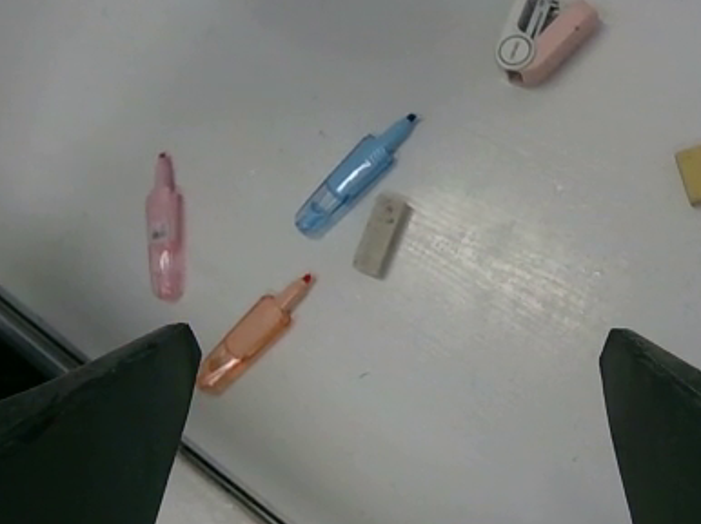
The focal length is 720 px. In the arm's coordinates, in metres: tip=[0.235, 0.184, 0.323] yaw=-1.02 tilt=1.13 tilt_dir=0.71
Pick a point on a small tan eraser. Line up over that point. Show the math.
Small tan eraser: pixel (700, 165)
Going straight down, the gripper lands at: (581, 396)
Error right in the image ~ 0.079 m
Error up in the image ~ 0.136 m
Image right, in the arm's axes = (cos(yaw), sin(yaw)) = (cos(-1.02), sin(-1.02)) = (0.523, -0.852)
Image up, in the arm's axes = (-sin(yaw), cos(yaw)) = (0.852, 0.523)
Move = error right * image right + error up * image up = 0.079 * (0.523, -0.852) + 0.136 * (0.852, 0.523) = (0.157, 0.004) m
Target = tip + move = (0.235, 0.184) + (0.157, 0.004) = (0.392, 0.188) m
Length of the move = sqrt(0.157**2 + 0.004**2) = 0.157 m
Lined up before moving (within 0.02 m)? 0.157 >= 0.02, so no
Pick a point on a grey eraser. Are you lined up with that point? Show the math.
Grey eraser: pixel (389, 216)
Going straight down, the gripper lands at: (581, 396)
Error right in the image ~ -0.121 m
Error up in the image ~ 0.121 m
Image right, in the arm's axes = (cos(yaw), sin(yaw)) = (cos(-1.02), sin(-1.02)) = (0.523, -0.852)
Image up, in the arm's axes = (-sin(yaw), cos(yaw)) = (0.852, 0.523)
Move = error right * image right + error up * image up = -0.121 * (0.523, -0.852) + 0.121 * (0.852, 0.523) = (0.040, 0.166) m
Target = tip + move = (0.235, 0.184) + (0.040, 0.166) = (0.275, 0.350) m
Length of the move = sqrt(0.040**2 + 0.166**2) = 0.171 m
Lined up (within 0.02 m)? 0.171 >= 0.02, so no
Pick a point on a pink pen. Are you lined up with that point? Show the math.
Pink pen: pixel (166, 203)
Going straight down, the gripper lands at: (581, 396)
Error right in the image ~ -0.302 m
Error up in the image ~ 0.146 m
Image right, in the arm's axes = (cos(yaw), sin(yaw)) = (cos(-1.02), sin(-1.02)) = (0.523, -0.852)
Image up, in the arm's axes = (-sin(yaw), cos(yaw)) = (0.852, 0.523)
Move = error right * image right + error up * image up = -0.302 * (0.523, -0.852) + 0.146 * (0.852, 0.523) = (-0.034, 0.334) m
Target = tip + move = (0.235, 0.184) + (-0.034, 0.334) = (0.201, 0.518) m
Length of the move = sqrt((-0.034)**2 + 0.334**2) = 0.336 m
Lined up (within 0.02 m)? 0.336 >= 0.02, so no
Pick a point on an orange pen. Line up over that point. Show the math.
Orange pen: pixel (267, 321)
Going straight down, the gripper lands at: (581, 396)
Error right in the image ~ -0.210 m
Error up in the image ~ 0.053 m
Image right, in the arm's axes = (cos(yaw), sin(yaw)) = (cos(-1.02), sin(-1.02)) = (0.523, -0.852)
Image up, in the arm's axes = (-sin(yaw), cos(yaw)) = (0.852, 0.523)
Move = error right * image right + error up * image up = -0.210 * (0.523, -0.852) + 0.053 * (0.852, 0.523) = (-0.065, 0.207) m
Target = tip + move = (0.235, 0.184) + (-0.065, 0.207) = (0.170, 0.391) m
Length of the move = sqrt((-0.065)**2 + 0.207**2) = 0.217 m
Lined up before moving (within 0.02 m)? 0.217 >= 0.02, so no
